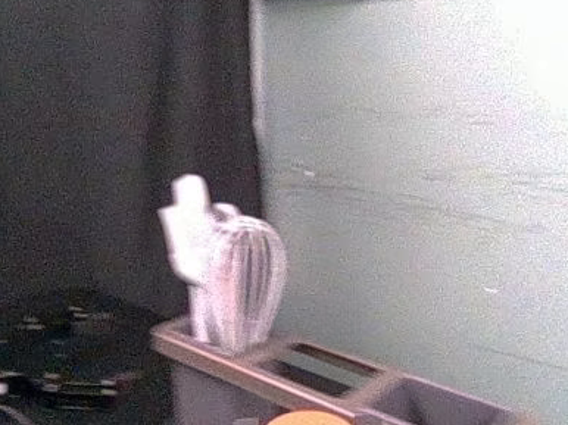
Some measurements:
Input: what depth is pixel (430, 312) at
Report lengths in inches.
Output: 35.0 in
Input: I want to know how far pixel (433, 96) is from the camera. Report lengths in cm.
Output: 83.2 cm
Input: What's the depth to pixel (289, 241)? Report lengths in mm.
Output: 1038 mm
